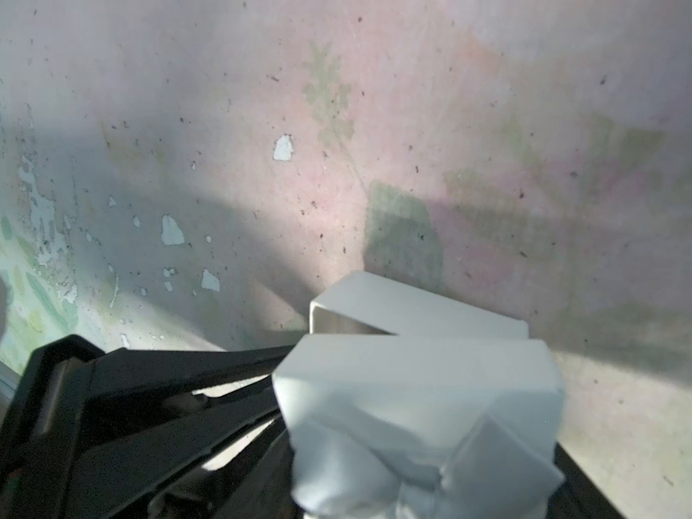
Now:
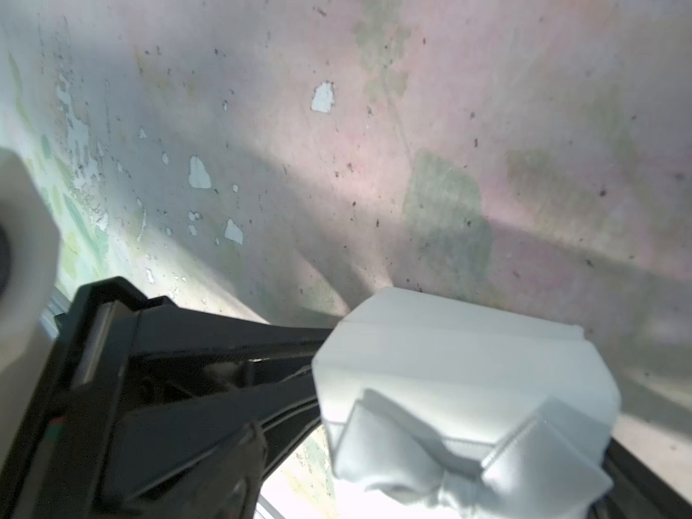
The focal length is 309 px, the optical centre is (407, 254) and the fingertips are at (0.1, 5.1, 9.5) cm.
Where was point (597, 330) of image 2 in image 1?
[540, 310]
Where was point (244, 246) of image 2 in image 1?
[222, 292]
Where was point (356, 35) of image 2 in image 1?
[306, 94]
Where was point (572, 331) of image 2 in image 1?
[520, 326]
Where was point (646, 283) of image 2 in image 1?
[569, 263]
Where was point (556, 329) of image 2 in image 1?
[505, 324]
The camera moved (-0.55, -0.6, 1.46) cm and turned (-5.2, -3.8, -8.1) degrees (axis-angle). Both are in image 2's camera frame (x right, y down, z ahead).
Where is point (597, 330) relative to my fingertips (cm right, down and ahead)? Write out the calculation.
Match in image 1: (540, 310)
Lens distortion: small
With the camera's turn undone = (540, 310) rotated by (5.2, 3.8, 8.1) degrees = (555, 303)
Shift in x = 555 - 597 = -42 px
Pixels from centre = 555 - 407 = 148 px
Depth = (focal length * move right - pixels from centre * move ahead) / shift = (309 * (-0.55) - 148 * 1.46) / (-42) = (-169.95 - 216.08) / (-42) = -386.03 / (-42) = 9.2 cm
Right of the camera: about 5.7 cm
Down from the camera: about 2.1 cm
From the fingertips = (right, down, depth) - fingertips = (5.7, 2.1, 9.2) - (0.1, 5.1, 9.5) = (5.6, -3.0, -0.3) cm
Is that point where the fingertips would close? no
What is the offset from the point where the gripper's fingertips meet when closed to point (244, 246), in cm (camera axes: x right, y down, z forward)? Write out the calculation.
Match in image 1: (222, 292)
Lens distortion: small
With the camera's turn undone = (222, 292) rotated by (5.2, 3.8, 8.1) degrees = (248, 239)
Shift in y = 239 - 246 = -7 px, too small to triangulate
Estimated depth: about 17.0 cm
Right of the camera = (x - centre x) * depth / focal length = (244 - 407) * 17.0 / 309 = -9.0 cm
Down from the camera = (y - centre y) * depth / focal length = (246 - 254) * 17.0 / 309 = -0.4 cm
From the fingertips = (right, down, depth) - fingertips = (-9.0, -0.4, 17.0) - (0.1, 5.1, 9.5) = (-9.1, -5.5, 7.5) cm
Is that point where the fingertips would close? no
